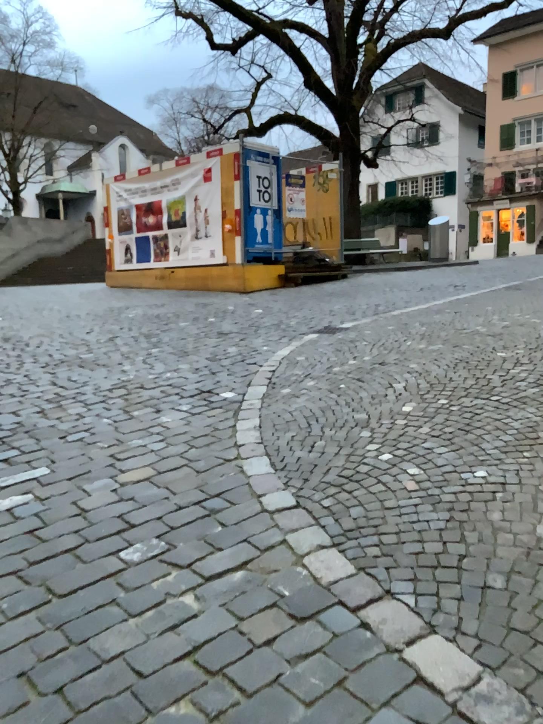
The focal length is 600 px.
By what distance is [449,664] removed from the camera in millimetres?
1768

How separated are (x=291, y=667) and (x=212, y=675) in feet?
0.76

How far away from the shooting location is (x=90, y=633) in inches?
75.8

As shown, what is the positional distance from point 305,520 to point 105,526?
34.3 inches

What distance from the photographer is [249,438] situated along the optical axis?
12.1ft

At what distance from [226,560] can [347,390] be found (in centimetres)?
231

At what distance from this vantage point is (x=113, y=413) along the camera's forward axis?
4.17 meters

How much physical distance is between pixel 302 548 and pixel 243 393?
2.27 metres

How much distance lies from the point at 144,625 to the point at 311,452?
160 centimetres

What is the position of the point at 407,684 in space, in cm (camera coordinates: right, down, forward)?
(39, 94, 171)

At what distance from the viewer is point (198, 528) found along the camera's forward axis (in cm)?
260

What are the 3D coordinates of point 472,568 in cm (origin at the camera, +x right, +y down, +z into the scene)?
(73, 78, 218)

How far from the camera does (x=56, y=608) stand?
2.06m

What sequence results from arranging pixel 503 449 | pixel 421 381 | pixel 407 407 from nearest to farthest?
pixel 503 449, pixel 407 407, pixel 421 381

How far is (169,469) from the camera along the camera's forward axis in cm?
323

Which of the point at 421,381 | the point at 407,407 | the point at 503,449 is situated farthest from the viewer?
the point at 421,381

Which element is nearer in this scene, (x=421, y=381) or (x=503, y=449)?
(x=503, y=449)

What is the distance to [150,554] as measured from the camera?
239cm

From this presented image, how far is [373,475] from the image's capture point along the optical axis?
3.00m

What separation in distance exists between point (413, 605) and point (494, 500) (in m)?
0.79

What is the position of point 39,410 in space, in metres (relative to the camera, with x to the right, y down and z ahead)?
(-1.64, 0.40, 4.28)

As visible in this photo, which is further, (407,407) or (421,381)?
(421,381)
